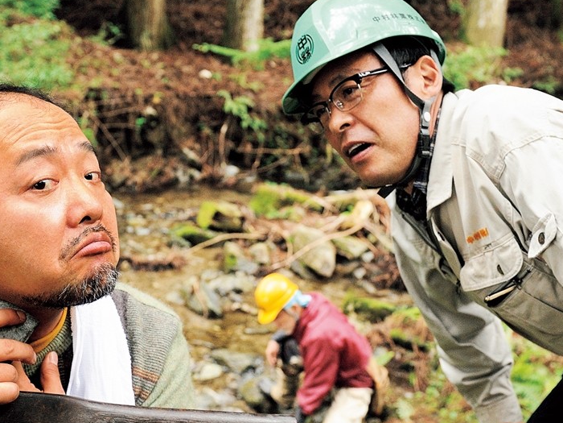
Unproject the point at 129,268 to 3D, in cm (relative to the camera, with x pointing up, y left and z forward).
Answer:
(-68, 179, 745)

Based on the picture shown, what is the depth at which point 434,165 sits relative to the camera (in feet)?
7.72

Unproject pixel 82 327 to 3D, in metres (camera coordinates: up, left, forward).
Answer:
(-0.35, 0.61, 1.91)

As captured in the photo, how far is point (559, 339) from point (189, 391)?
1.35m

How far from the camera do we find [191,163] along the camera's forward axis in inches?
400

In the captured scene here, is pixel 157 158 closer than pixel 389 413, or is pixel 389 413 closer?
pixel 389 413

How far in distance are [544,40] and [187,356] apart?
15.0 meters

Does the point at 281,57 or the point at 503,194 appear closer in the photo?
the point at 503,194

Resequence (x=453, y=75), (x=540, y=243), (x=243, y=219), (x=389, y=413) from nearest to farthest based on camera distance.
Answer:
1. (x=540, y=243)
2. (x=389, y=413)
3. (x=243, y=219)
4. (x=453, y=75)

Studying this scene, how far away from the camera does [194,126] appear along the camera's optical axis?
10.3m

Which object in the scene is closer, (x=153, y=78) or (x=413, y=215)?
(x=413, y=215)

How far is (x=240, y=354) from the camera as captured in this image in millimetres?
6275

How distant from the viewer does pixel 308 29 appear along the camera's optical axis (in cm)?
257

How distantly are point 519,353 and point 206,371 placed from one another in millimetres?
2651

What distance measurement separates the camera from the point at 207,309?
685 centimetres

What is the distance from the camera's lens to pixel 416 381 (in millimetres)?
5518

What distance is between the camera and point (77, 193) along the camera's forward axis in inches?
66.1

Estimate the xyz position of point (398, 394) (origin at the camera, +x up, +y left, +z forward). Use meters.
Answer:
(-1.53, -0.97, 5.48)

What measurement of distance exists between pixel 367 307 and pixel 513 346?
1785 mm

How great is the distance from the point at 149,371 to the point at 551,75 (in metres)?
13.1

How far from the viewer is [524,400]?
14.1 feet

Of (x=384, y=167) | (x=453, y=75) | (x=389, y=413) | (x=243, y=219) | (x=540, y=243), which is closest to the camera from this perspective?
(x=540, y=243)

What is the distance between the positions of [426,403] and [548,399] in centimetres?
230
